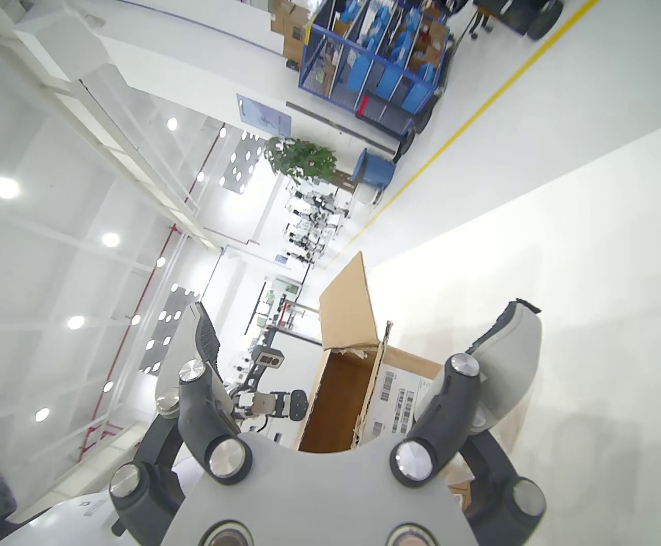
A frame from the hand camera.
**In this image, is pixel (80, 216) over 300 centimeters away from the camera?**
yep

